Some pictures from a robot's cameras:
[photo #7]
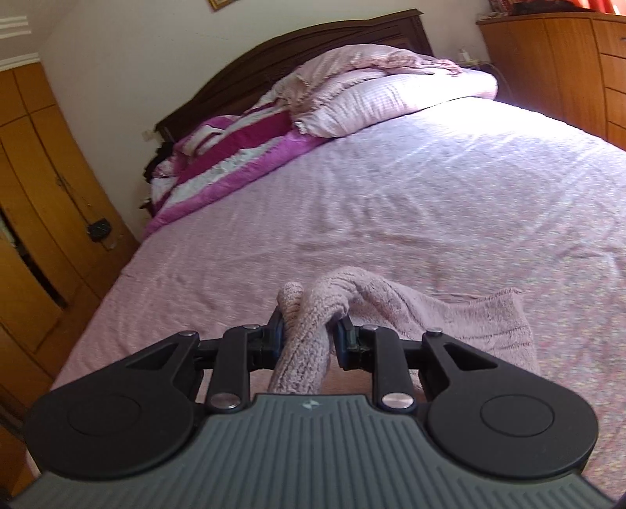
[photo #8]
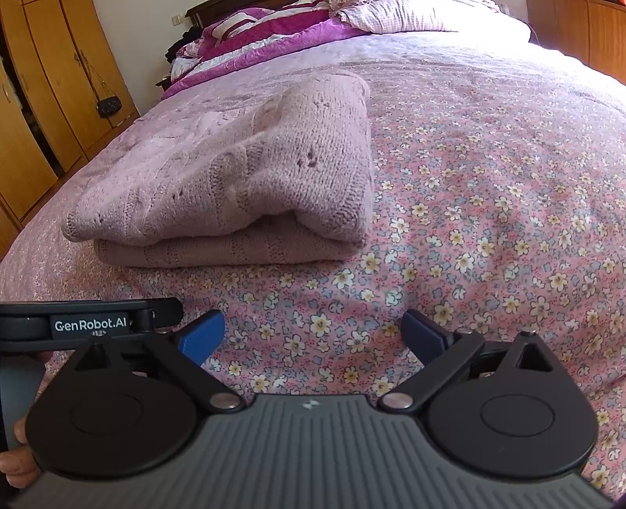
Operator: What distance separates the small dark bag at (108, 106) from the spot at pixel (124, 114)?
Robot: 25.6 cm
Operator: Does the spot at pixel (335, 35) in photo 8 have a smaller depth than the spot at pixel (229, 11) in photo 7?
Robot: yep
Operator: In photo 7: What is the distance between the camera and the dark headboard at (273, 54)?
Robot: 173.1 cm
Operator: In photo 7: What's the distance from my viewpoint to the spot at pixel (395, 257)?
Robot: 45.2 cm
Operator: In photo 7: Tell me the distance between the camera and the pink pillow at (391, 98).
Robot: 111.7 cm
